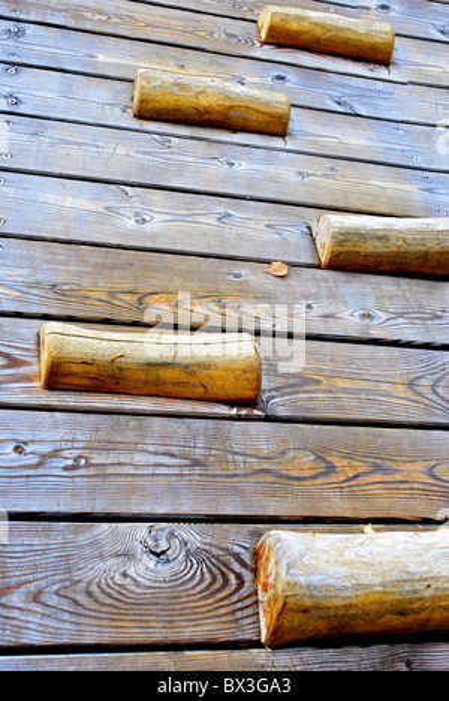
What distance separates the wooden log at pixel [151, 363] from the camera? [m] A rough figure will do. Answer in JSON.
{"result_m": 1.4}
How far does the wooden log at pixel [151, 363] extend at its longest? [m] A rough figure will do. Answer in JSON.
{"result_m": 0.3}
